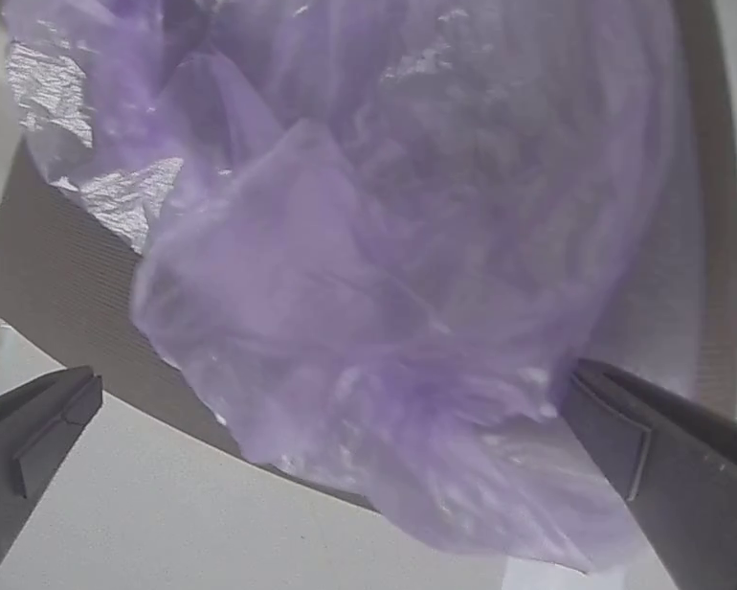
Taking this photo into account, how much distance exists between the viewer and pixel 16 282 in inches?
9.79

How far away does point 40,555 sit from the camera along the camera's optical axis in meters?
0.889

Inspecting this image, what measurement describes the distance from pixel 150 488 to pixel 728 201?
0.857 m

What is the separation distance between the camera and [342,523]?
0.637 metres

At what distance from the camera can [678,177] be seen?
126 millimetres

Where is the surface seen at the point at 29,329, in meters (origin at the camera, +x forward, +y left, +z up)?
(0.242, 0.182, -0.030)

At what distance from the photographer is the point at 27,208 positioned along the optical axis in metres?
0.253

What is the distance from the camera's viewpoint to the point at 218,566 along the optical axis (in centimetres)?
70.3

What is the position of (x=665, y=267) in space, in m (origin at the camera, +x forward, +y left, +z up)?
(0.129, -0.081, 0.003)

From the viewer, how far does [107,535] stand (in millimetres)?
804

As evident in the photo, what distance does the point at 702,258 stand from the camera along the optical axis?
0.414 feet

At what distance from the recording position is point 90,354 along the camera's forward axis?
0.729 ft

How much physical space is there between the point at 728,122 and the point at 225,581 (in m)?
0.797

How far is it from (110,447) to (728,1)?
116.0 centimetres

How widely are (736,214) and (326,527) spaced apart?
62.2 cm

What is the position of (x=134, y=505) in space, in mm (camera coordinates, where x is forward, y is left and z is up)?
(784, 370, -368)
